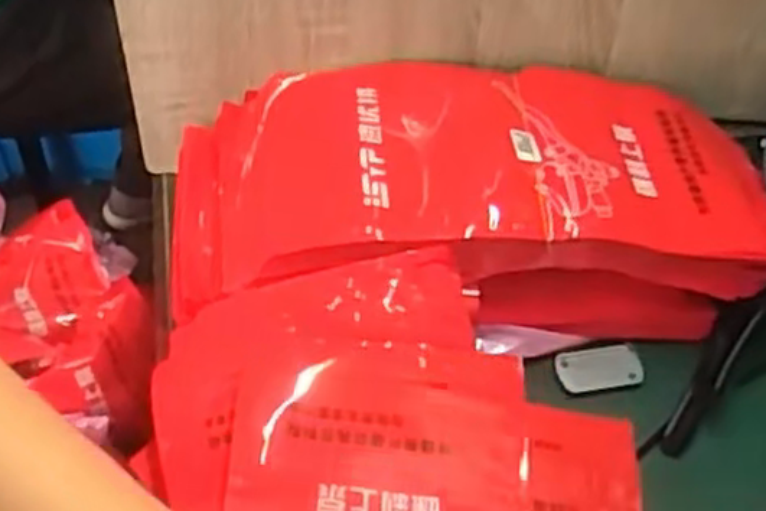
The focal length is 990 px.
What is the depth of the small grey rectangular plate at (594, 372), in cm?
62.7
